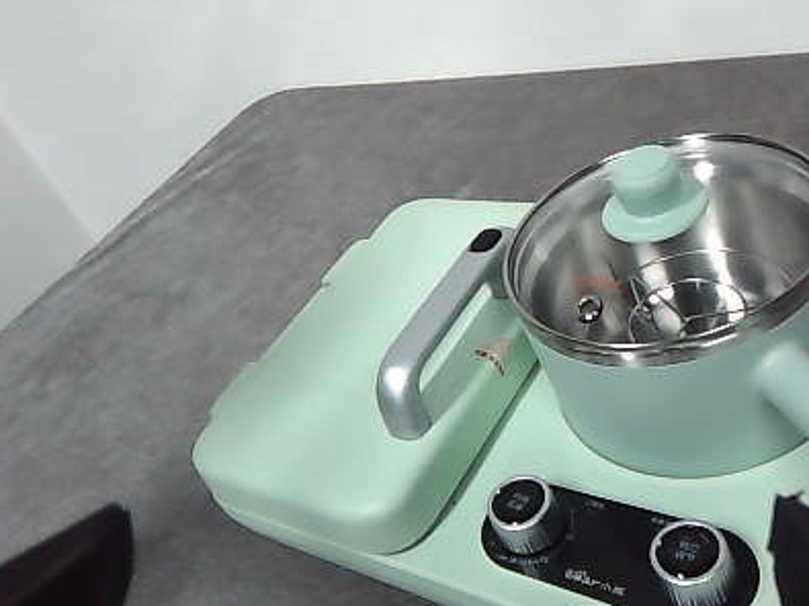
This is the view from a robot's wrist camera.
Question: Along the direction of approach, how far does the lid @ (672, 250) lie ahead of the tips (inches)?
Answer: 12.0 in

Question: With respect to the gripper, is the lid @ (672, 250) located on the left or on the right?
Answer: right

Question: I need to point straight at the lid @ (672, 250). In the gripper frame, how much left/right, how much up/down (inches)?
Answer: 4.0 in right, 2.2 in down

